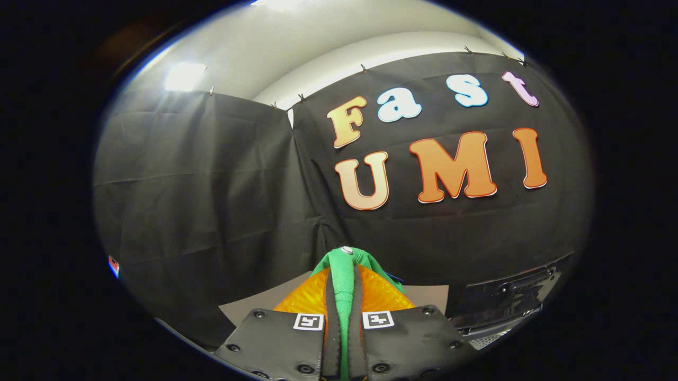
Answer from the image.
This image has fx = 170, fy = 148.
Camera distance of the surface at column 329, row 242 in inches? No need to be exact. Answer: 44
What's the straight distance from the surface at column 439, row 260 over to the surface at column 329, row 242 in inches? No need to be exact. Answer: 27
Would you say the surface at column 257, row 137 lies more than 20 inches from where the camera is? Answer: yep
Tell me how far into the scene the surface at column 468, row 207 sits, measured from the camera. (Unit: inches) No need to be exact. Answer: 25
How far back from the lens is the surface at column 439, row 260 in inches? No need to be exact. Answer: 29
Who is nearer to the camera, the surface at column 433, row 177 or the surface at column 363, row 221? Answer: surface at column 433, row 177
Are the camera and the surface at column 446, row 140 separated by more than 10 inches? Answer: yep
Find the real distance, not the image one, between the surface at column 363, row 221 and the surface at column 257, row 137. (Unit: inches) No need to be exact. Answer: 35
